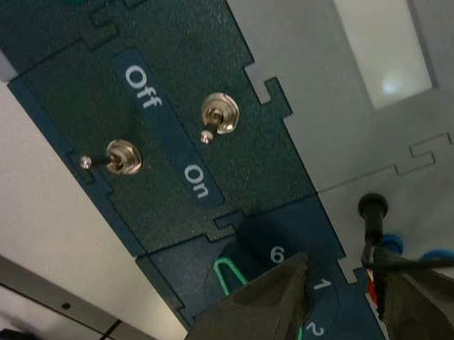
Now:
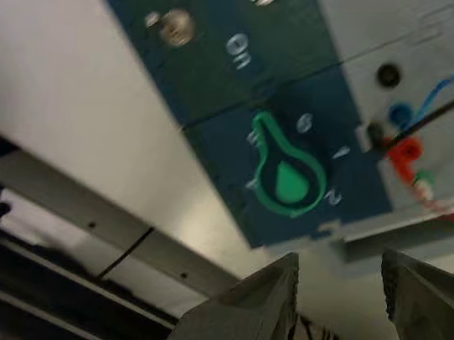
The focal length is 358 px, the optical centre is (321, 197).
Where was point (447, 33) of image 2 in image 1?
[440, 162]
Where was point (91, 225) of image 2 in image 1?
[65, 306]
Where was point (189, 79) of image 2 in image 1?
[141, 209]
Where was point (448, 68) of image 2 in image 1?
[443, 198]
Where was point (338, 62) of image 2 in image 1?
[313, 192]
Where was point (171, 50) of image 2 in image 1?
[119, 179]
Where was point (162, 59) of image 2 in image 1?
[108, 189]
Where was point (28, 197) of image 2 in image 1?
out of view
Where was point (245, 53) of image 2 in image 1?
[202, 184]
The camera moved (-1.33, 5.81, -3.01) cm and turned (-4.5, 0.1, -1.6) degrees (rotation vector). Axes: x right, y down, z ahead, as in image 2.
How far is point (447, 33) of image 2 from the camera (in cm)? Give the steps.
Match in image 1: (440, 162)
Lens distortion: small
With the camera's turn undone = (440, 162) rotated by (4.5, -0.1, 1.6) degrees = (442, 137)
Shift in y = 137 - 33 = 104 px
Pixels from centre = 137 - 197 = -60 px
Depth = (focal length · move down - pixels from centre · move ahead) / shift = (358 · 5.81 - (-60) · (-3.01)) / 104 = (2079.98 - 180.6) / 104 = 1899.38 / 104 = 18.3 cm
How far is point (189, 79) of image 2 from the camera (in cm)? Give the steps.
Match in image 1: (141, 209)
Lens distortion: small
With the camera's turn undone = (141, 209) rotated by (4.5, -0.1, 1.6) degrees = (140, 176)
Shift in y = 176 - 79 = 97 px
Pixels from centre = 176 - 197 = -21 px
Depth = (focal length · move down - pixels from centre · move ahead) / shift = (358 · 5.81 - (-21) · (-3.01)) / 97 = (2079.98 - 63.21) / 97 = 2016.77 / 97 = 20.8 cm
